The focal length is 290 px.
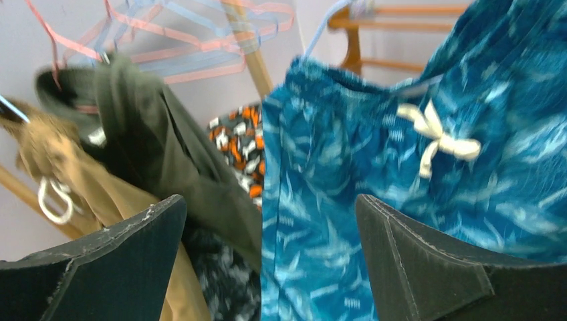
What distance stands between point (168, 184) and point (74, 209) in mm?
127

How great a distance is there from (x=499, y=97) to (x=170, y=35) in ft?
2.25

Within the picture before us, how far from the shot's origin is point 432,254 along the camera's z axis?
0.244ft

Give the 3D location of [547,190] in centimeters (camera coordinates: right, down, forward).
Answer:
(29.2, 3.0, 32.0)

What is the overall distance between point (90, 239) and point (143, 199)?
0.31 m

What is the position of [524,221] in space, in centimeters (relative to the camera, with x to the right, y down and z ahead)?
(28.4, 6.8, 34.1)

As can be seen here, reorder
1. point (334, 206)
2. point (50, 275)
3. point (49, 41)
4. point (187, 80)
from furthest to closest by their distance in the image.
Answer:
1. point (187, 80)
2. point (49, 41)
3. point (334, 206)
4. point (50, 275)

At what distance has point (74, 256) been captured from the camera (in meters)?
0.07

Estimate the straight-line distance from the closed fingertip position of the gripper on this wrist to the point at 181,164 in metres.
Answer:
0.27

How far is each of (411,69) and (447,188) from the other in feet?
1.45

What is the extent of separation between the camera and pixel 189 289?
386mm

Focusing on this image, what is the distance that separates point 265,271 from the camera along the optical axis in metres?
0.48

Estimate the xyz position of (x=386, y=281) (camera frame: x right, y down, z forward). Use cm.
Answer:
(3.7, 4.4, 10.7)

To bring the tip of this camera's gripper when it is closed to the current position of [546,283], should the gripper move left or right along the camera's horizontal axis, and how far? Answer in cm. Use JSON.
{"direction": "right", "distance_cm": 4.9}

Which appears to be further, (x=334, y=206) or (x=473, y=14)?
(x=334, y=206)

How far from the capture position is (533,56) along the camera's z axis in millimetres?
280

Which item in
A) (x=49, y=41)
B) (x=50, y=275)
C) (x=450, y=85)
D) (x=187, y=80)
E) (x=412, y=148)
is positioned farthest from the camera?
(x=187, y=80)

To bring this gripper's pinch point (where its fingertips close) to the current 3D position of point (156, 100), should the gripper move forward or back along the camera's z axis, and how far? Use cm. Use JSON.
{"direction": "forward", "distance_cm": 19.8}

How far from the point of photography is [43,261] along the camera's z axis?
65 millimetres

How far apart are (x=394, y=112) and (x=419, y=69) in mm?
424

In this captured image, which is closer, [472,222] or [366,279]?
[472,222]

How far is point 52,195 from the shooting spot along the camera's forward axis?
1.301 feet

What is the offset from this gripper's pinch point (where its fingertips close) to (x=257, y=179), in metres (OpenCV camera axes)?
(-0.058, 0.017, 0.513)

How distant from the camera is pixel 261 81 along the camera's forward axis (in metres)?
0.74

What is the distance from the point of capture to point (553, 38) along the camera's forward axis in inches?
10.49

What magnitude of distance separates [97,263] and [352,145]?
35.9cm
